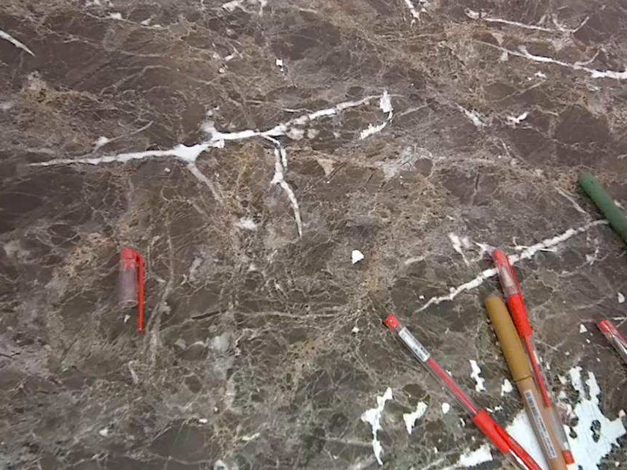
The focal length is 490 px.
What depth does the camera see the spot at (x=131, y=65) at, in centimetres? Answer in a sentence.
In camera coordinates, the spot at (x=131, y=65) has a depth of 39.2 cm.

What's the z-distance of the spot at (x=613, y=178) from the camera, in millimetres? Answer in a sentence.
The spot at (x=613, y=178) appears at a camera distance of 448 mm.

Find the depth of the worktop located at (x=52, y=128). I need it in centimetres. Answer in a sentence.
Along the camera's viewing axis, the worktop located at (x=52, y=128) is 35.9 cm out.

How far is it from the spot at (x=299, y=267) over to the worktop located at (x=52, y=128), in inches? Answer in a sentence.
A straight line from the spot at (x=299, y=267) to the worktop located at (x=52, y=128) would be 7.6 in long.

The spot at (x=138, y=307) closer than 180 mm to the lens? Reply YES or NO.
NO

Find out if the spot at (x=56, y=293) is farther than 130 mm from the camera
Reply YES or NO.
YES

